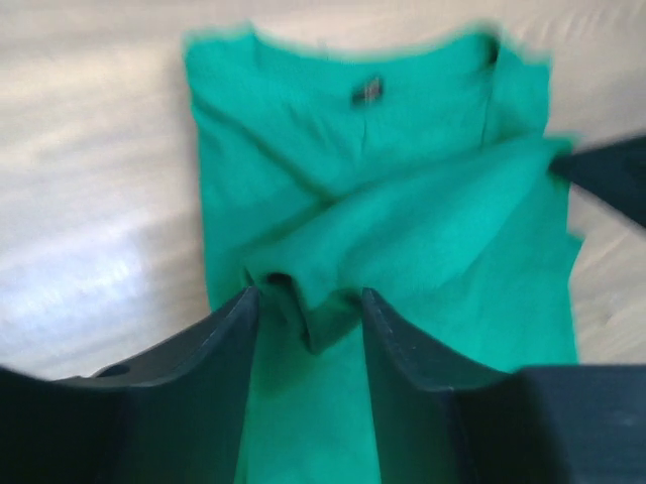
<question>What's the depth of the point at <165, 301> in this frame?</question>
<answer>187 millimetres.</answer>
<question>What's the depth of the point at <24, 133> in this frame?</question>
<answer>166 millimetres.</answer>
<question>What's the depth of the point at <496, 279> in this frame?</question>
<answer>228 millimetres.</answer>
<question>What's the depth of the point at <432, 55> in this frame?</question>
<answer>223 millimetres.</answer>
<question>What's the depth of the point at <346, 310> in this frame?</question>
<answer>152 millimetres.</answer>
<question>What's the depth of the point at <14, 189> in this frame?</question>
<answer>165 millimetres.</answer>
